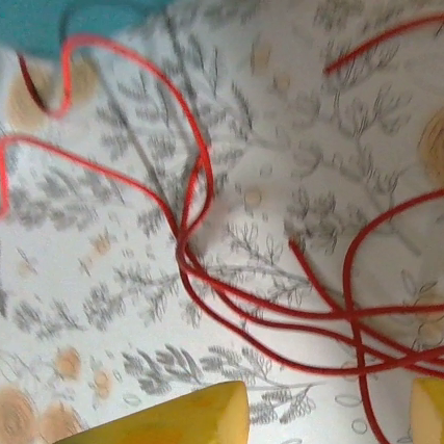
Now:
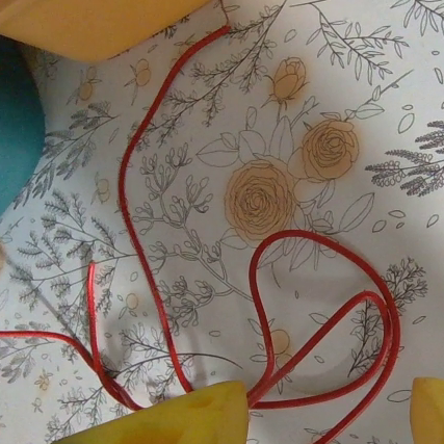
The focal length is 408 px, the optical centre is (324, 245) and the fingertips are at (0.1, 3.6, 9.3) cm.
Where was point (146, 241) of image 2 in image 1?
[298, 137]
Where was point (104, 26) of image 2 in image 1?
out of view
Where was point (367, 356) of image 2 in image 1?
out of view
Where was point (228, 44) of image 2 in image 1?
out of view
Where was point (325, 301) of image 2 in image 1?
out of view
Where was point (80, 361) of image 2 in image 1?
[160, 237]
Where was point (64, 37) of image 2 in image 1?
out of view
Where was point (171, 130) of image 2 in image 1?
[381, 21]
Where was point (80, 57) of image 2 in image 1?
out of view
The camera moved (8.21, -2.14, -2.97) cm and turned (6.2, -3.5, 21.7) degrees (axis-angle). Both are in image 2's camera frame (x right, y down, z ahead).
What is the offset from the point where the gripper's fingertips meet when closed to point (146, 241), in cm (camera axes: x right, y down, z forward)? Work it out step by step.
In image 1: (298, 137)
Lens distortion: small
Corrected for the turn = (298, 137) rotated by (-6.2, 3.5, -21.7) degrees = (294, 195)
Parallax in x = 294 - 146 = 148 px
Pixels from centre = 294 - 324 = -30 px
Depth = (focal length × move right - pixels from centre × move ahead) / parallax = (408 × 8.21 - (-30) × (-2.97)) / 148 = (3349.68 - 89.1) / 148 = 3260.58 / 148 = 22.0 cm
Right of the camera = (x - centre x) × depth / focal length = (146 - 324) × 22.0 / 408 = -9.6 cm
Down from the camera = (y - centre y) × depth / focal length = (241 - 245) × 22.0 / 408 = -0.2 cm
Offset = (right, down, depth) - fingertips = (-9.6, -0.2, 22.0) - (0.1, 3.6, 9.3) = (-9.7, -3.8, 12.7) cm
Between the fingers? no
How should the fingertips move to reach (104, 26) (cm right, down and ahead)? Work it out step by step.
In image 1: out of view, so can't triangulate
Depth by eye ≈ 19.3 cm
Right of the camera ≈ -10.6 cm
Down from the camera ≈ -10.5 cm
Offset = (right, down, depth) - fingertips = (-10.6, -10.5, 19.3) - (0.1, 3.6, 9.3) = (-10.7, -14.1, 10.0) cm
Between the fingers? no
